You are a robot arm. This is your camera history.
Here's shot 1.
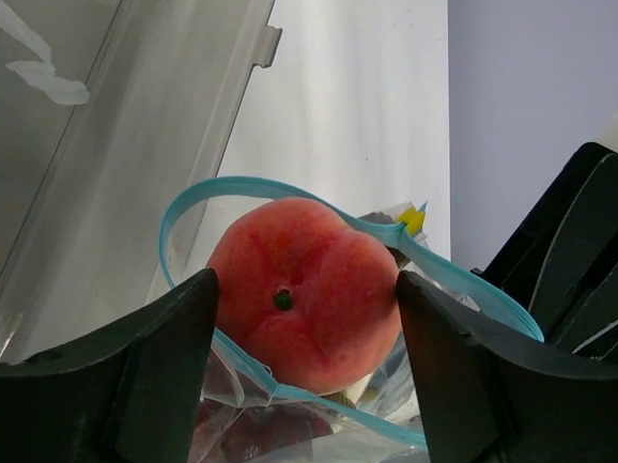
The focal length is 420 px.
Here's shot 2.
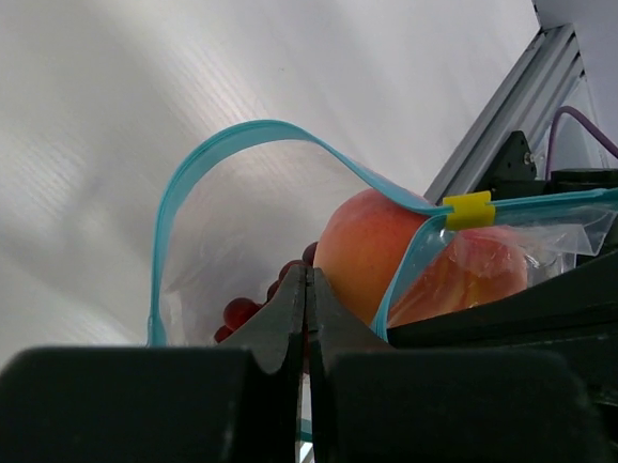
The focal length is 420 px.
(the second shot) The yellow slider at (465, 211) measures 0.014 m across.
